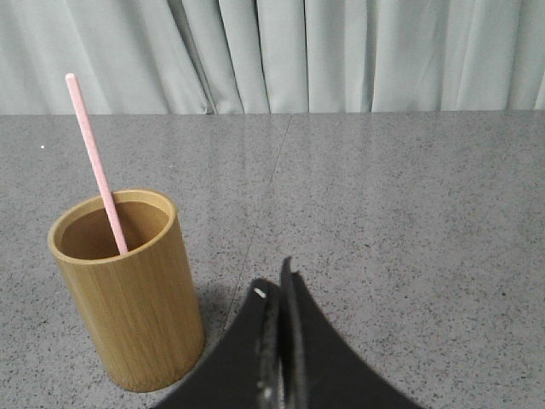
With the camera's rightward direction counted as positive, is the sideways correction the gripper needs to line up with the bamboo cylinder at [134, 297] positive or negative?
(A) negative
(B) positive
A
A hand reaching in from which edge of the photo is less likely to knock the bamboo cylinder at [134, 297], left or right?
(A) left
(B) right
B
